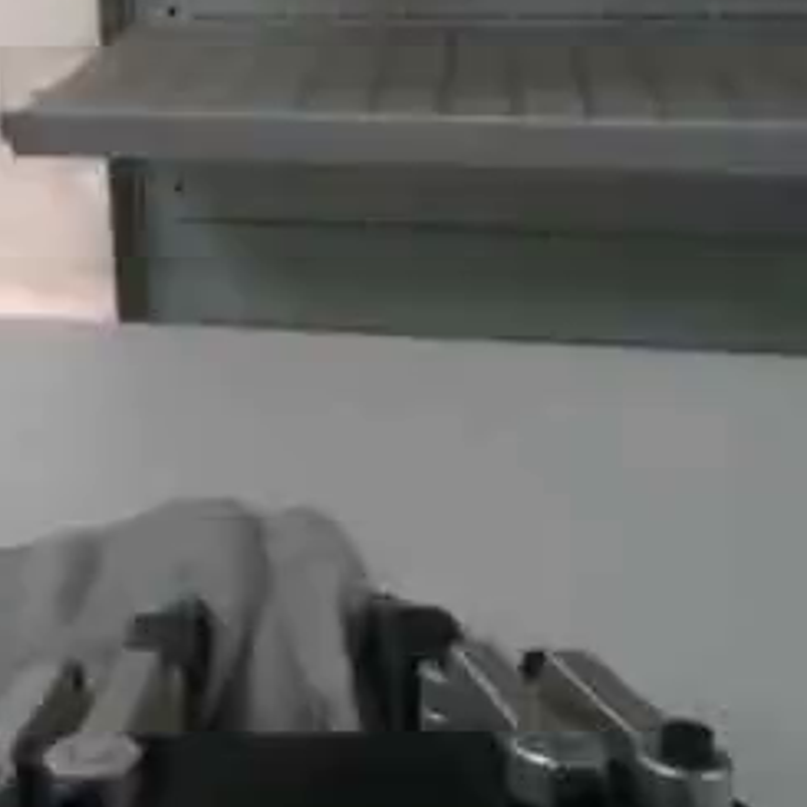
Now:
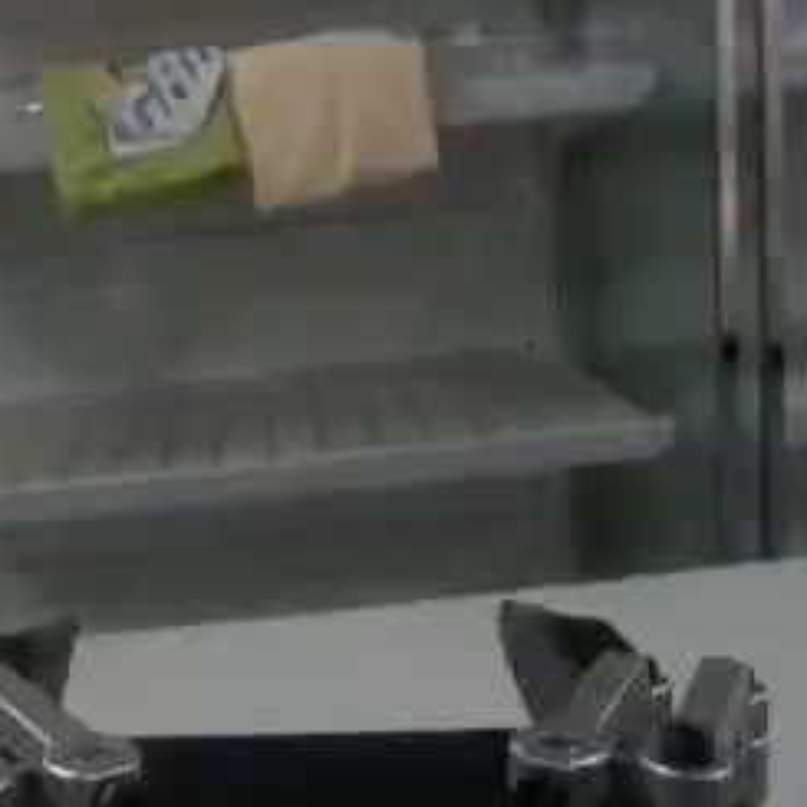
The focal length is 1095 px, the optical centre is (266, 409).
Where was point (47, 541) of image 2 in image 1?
[261, 196]
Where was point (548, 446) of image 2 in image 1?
out of view
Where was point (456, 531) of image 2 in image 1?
[779, 255]
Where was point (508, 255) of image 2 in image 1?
out of view
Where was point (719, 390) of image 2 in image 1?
out of view
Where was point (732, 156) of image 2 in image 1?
out of view
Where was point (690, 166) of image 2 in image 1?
out of view
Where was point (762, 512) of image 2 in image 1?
out of view
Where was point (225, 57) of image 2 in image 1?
out of view
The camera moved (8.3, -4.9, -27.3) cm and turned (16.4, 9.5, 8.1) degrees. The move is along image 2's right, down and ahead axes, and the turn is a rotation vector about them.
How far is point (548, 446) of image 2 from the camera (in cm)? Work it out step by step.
Match in image 1: out of view, so can't triangulate
Depth: about 114.7 cm
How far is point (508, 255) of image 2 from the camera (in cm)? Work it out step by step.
Match in image 1: out of view, so can't triangulate
Depth: about 148.2 cm
